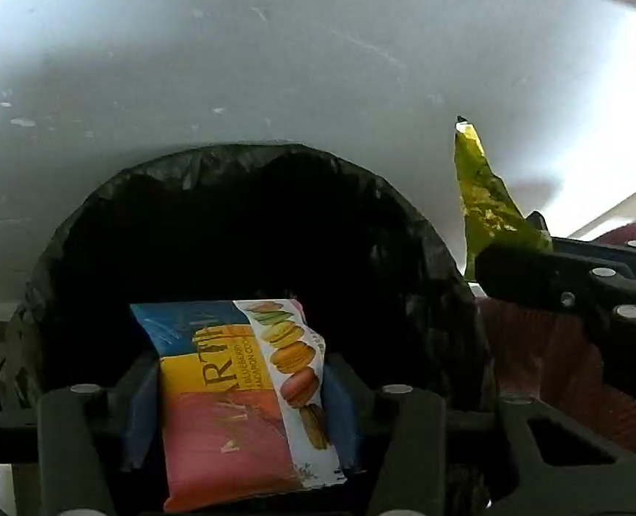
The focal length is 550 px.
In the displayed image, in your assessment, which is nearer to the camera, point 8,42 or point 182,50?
point 8,42

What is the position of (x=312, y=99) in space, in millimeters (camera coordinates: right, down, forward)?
(-2, -92, 310)

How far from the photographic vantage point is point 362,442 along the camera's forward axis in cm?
9.8

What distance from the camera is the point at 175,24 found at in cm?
23.2

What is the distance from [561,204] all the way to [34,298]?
1.671ft

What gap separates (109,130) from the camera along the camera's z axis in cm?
29.4

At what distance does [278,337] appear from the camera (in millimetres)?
156

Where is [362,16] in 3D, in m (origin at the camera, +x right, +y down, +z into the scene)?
(0.025, -0.120, 0.254)

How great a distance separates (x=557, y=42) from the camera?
0.976 ft

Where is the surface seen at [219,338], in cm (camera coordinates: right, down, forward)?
(-2.8, 2.3, 15.3)

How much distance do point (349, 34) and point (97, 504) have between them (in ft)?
0.834

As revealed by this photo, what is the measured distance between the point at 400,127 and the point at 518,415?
0.289 metres

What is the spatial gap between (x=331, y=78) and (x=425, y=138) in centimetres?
10.5

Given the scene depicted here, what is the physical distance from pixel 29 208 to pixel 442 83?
0.958 feet

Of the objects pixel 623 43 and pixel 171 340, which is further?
pixel 623 43

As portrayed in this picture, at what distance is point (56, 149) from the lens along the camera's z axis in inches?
11.73

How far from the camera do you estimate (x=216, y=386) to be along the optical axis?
0.140 m

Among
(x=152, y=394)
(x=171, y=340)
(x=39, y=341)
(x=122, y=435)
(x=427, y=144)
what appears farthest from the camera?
(x=427, y=144)

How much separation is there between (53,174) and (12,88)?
88mm

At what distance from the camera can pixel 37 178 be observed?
1.050 feet

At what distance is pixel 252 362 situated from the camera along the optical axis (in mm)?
147

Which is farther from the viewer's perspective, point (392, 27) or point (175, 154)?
point (175, 154)

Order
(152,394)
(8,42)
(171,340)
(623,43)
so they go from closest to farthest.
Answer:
(152,394) → (171,340) → (8,42) → (623,43)
